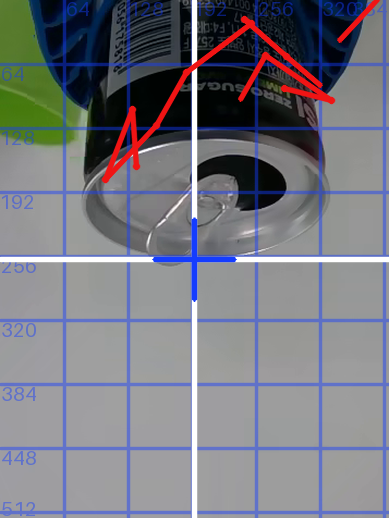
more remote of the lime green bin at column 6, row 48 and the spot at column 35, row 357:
the spot at column 35, row 357
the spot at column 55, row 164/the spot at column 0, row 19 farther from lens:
the spot at column 55, row 164
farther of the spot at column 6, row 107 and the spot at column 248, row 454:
the spot at column 6, row 107
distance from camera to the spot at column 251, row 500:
0.387 m
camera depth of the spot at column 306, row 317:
0.393 m
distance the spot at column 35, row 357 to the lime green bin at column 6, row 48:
0.430 m
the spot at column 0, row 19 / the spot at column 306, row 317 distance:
0.425 m
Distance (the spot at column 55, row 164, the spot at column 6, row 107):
0.196 m
